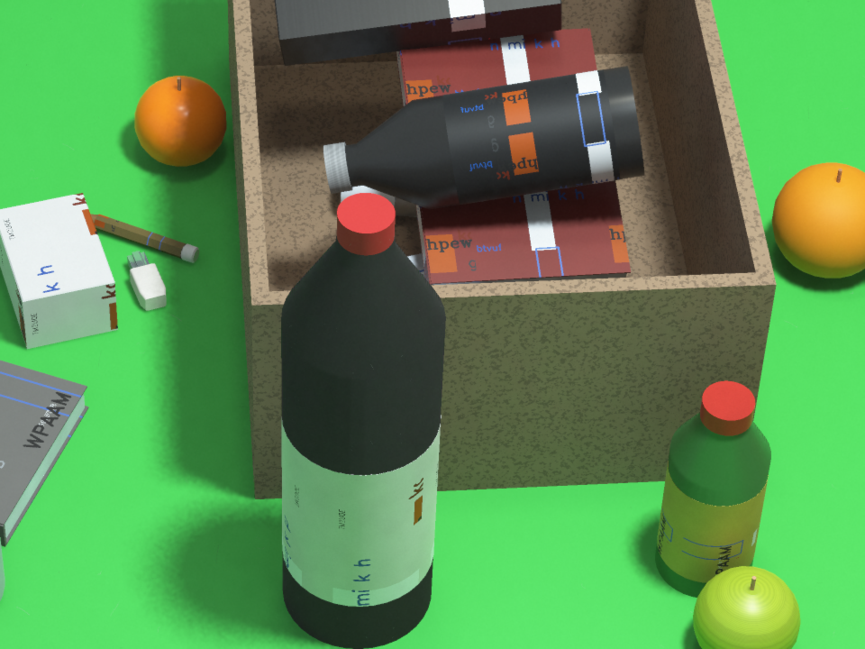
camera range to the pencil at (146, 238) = 1.94 metres
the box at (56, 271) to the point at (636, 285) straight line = 0.39 metres
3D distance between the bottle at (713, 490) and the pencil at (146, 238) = 0.45 metres
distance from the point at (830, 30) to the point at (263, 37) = 0.41 metres
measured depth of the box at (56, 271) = 1.87 metres
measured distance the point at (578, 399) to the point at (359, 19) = 0.29 metres
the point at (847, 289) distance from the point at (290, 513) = 0.46 metres
